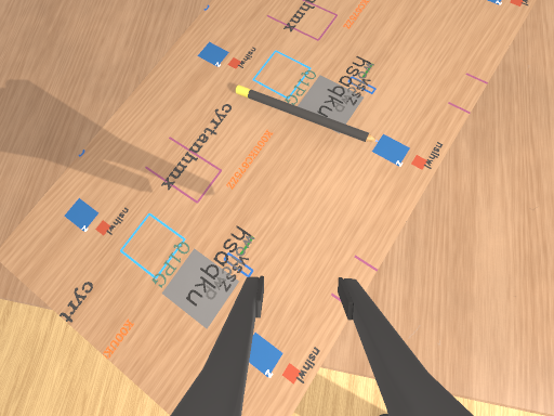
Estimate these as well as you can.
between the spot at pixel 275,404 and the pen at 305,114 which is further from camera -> The pen at 305,114
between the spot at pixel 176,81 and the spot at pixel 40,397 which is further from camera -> The spot at pixel 40,397
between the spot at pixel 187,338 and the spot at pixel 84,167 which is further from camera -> The spot at pixel 84,167
